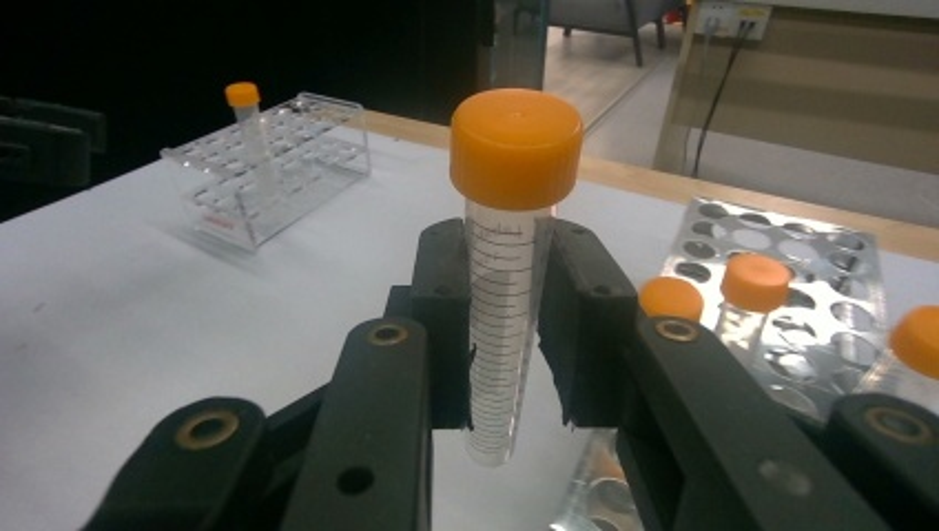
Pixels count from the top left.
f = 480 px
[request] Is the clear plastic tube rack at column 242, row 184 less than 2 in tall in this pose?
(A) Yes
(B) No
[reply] (B)
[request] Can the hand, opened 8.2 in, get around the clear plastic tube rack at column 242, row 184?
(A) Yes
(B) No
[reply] (A)
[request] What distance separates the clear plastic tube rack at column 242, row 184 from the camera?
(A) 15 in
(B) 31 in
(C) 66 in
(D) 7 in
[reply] (A)
